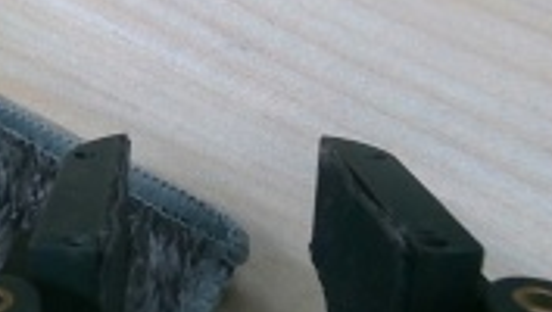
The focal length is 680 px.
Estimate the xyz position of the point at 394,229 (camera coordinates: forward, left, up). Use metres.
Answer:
(0.077, -0.012, -0.008)

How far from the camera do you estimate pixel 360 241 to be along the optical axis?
0.086 meters

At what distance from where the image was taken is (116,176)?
86mm

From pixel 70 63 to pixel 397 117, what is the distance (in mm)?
68

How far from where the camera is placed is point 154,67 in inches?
5.53

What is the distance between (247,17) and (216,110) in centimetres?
2.3

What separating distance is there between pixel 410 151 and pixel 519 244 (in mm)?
26

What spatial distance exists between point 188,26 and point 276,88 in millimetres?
23

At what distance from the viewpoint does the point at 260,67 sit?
0.466 ft

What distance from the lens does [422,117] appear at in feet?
0.461

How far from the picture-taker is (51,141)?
0.400ft

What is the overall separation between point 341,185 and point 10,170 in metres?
0.062

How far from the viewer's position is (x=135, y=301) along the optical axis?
0.104 m

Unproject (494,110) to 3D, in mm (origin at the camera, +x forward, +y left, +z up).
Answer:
(142, -42, 9)

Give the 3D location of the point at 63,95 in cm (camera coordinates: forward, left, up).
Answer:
(13.7, 4.4, 1.3)

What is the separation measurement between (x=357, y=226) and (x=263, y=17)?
72 mm

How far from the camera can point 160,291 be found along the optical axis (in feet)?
0.353

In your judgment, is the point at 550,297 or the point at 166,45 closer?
the point at 550,297

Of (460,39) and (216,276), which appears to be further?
(460,39)

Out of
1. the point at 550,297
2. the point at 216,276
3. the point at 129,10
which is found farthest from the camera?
the point at 129,10

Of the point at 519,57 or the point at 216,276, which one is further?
the point at 519,57

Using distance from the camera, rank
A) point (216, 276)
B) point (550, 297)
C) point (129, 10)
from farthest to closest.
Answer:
point (129, 10) > point (216, 276) > point (550, 297)

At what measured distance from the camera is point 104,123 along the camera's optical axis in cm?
13.6
